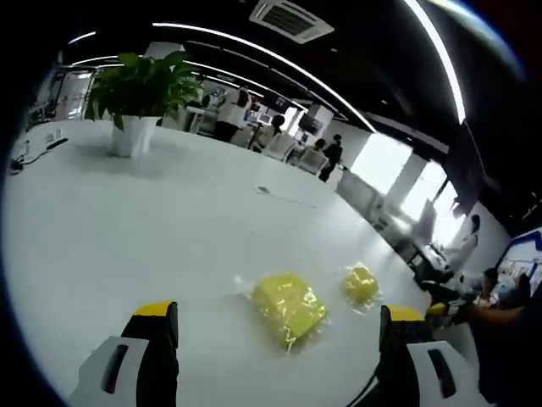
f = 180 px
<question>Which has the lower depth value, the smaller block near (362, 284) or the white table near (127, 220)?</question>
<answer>The white table.</answer>
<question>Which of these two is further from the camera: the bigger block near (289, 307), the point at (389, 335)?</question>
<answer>The bigger block near (289, 307).</answer>
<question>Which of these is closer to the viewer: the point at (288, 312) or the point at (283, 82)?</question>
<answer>The point at (288, 312).</answer>
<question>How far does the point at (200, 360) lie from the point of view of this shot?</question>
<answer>About 12.9 cm.</answer>
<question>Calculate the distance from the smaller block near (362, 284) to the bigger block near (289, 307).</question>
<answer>About 20.2 cm.</answer>
